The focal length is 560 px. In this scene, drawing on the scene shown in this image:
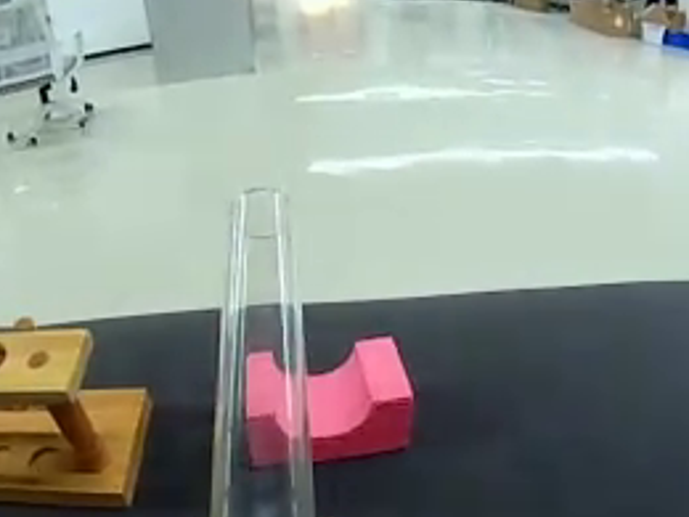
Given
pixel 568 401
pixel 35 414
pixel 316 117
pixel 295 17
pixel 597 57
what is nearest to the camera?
pixel 35 414

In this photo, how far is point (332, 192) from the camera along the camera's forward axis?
7.228 ft

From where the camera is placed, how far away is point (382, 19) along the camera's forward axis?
191.45 inches

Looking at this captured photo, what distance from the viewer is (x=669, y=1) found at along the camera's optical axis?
5052mm

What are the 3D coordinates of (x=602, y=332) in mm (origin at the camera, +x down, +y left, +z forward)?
(44, -170, 337)

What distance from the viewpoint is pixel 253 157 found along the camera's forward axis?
249.9cm

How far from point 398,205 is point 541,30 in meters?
3.71

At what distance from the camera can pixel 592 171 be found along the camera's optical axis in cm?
242.2

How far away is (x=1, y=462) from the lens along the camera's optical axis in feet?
0.77

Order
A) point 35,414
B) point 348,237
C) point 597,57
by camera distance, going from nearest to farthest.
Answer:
point 35,414 < point 348,237 < point 597,57

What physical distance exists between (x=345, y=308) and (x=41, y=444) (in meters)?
0.20

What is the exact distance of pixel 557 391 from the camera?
0.30 metres

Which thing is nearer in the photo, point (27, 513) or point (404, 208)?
point (27, 513)

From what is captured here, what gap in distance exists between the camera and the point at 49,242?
1.93m

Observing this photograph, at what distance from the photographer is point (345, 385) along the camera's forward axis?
26.5cm

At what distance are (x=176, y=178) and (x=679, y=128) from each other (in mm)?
2964

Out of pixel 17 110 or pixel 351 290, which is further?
pixel 17 110

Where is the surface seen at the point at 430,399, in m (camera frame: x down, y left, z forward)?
(0.074, -0.047, 0.291)

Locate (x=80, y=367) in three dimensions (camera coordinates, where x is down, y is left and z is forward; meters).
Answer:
(0.041, 0.103, 0.200)

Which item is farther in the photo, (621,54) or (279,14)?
(279,14)

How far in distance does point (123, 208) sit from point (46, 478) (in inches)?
81.31

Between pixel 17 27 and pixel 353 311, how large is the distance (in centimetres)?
318.7

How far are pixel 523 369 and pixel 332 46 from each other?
163.38 inches
